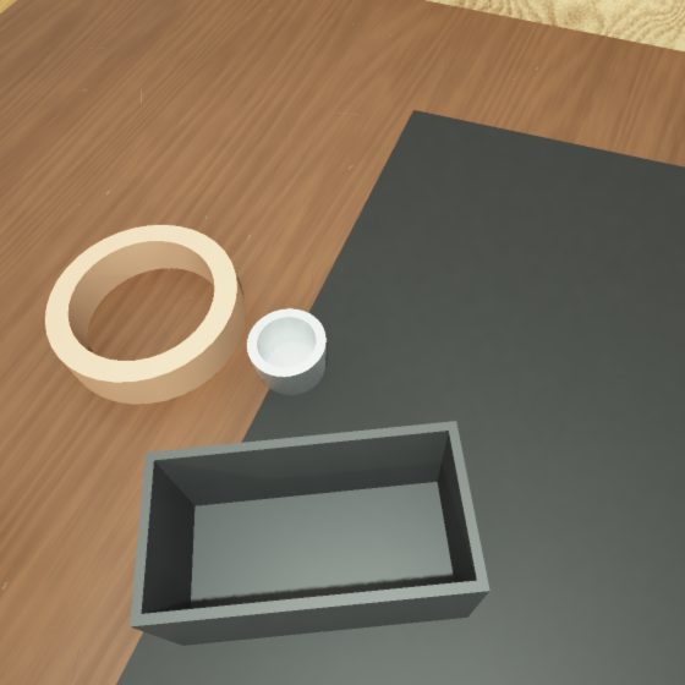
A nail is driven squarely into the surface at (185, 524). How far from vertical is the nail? 90 deg
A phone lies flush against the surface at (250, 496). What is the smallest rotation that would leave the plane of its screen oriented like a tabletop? 88 deg
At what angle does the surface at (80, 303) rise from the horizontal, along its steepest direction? 90 deg
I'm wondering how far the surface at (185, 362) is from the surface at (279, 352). 2 inches
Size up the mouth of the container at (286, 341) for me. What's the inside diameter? 1 inch
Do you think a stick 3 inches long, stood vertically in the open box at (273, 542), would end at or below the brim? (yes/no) no
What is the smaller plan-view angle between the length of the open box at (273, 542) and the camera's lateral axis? 5 deg
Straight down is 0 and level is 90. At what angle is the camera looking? 32 deg
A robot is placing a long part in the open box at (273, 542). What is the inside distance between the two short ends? 4 inches
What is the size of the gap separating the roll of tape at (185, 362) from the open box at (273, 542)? 2 inches
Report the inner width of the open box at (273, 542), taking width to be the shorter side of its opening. 2 inches
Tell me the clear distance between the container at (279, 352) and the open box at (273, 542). 2 inches
